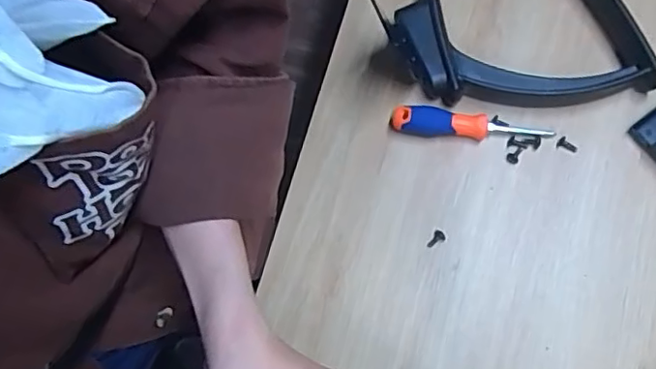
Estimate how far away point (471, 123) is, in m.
0.630
